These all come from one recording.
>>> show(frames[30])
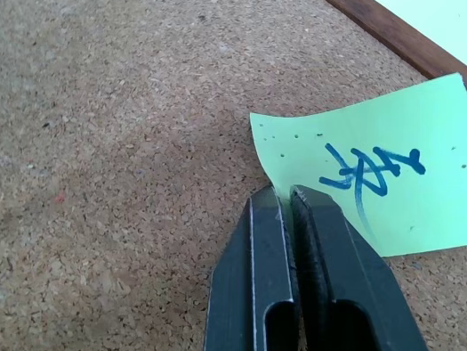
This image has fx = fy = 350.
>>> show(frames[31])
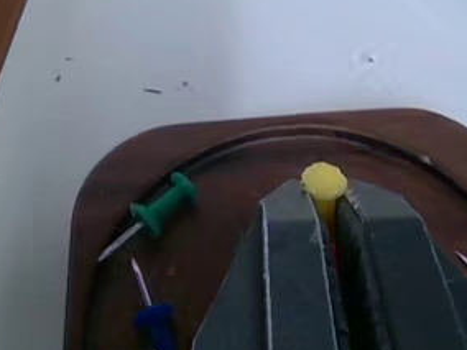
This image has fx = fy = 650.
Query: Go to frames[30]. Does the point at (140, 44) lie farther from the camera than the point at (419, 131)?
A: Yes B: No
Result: A: Yes
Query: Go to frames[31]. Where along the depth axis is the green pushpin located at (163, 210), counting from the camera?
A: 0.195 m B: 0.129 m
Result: B: 0.129 m
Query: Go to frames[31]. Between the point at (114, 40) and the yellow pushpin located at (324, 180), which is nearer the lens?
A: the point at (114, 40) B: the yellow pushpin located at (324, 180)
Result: B: the yellow pushpin located at (324, 180)
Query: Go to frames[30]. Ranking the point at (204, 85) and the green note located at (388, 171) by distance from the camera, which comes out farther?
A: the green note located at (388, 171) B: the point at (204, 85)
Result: B: the point at (204, 85)
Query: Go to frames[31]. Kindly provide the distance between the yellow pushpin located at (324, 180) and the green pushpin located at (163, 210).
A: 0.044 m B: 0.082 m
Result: A: 0.044 m
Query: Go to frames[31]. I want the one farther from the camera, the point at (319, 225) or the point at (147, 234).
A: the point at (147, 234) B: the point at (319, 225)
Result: A: the point at (147, 234)
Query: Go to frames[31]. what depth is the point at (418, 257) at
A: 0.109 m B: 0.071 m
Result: B: 0.071 m
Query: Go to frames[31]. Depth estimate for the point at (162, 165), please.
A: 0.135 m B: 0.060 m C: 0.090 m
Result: A: 0.135 m
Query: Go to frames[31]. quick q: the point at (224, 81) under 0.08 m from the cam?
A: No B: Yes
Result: A: No
